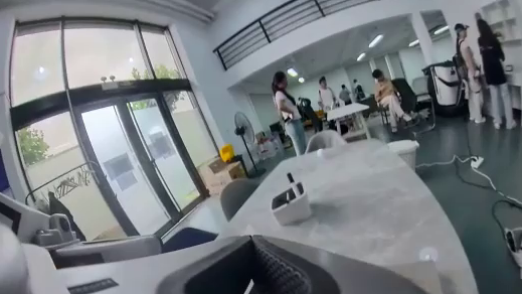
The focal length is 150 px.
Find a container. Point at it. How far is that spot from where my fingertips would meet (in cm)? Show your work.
Where the fingertips would meet: pixel (246, 235), depth ≈ 10.7 cm
Container: pixel (292, 202), depth ≈ 41.8 cm
Forward = object depth - fingertip depth = 41.8 - 10.7 = 31.1 cm
Right of the fingertips ≈ 11.0 cm
Down from the fingertips ≈ 5.8 cm
Straight-line distance = √(forward² + right² + down²) = √(31.1² + 11.0² + 5.8²) = 33.5 cm
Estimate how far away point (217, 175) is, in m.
2.79
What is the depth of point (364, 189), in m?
0.41
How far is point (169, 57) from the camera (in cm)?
302.3
